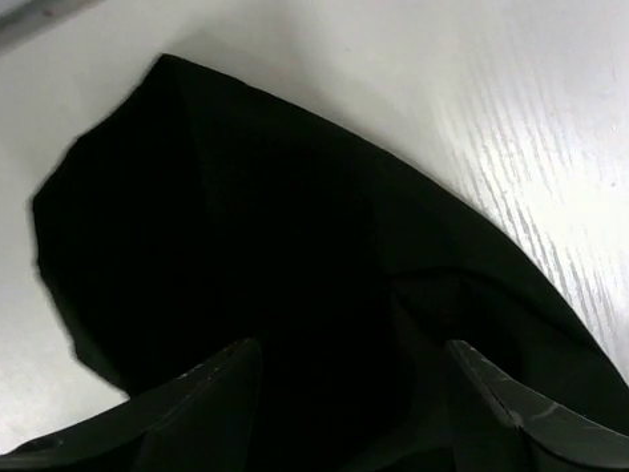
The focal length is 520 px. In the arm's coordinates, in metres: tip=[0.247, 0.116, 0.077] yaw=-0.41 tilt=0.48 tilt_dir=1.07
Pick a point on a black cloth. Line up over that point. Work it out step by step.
Black cloth: pixel (283, 261)
Going straight down, the gripper lands at: (356, 270)
Gap right in the picture ≈ -0.028 m
Gap up in the picture ≈ 0.005 m
Picture right, in the arm's axes = (cos(yaw), sin(yaw)) = (cos(-0.41), sin(-0.41)) = (0.917, -0.399)
Picture up, in the arm's axes = (-sin(yaw), cos(yaw)) = (0.399, 0.917)
Move = gap right × picture right + gap up × picture up = -0.028 × (0.917, -0.399) + 0.005 × (0.399, 0.917) = (-0.024, 0.016) m
Goal = tip + move = (0.247, 0.116) + (-0.024, 0.016) = (0.223, 0.132) m
Distance to move = √((-0.024)² + 0.016²) = 0.029 m
Lined up before the move (within 0.02 m)? 0.029 ≥ 0.02, so no
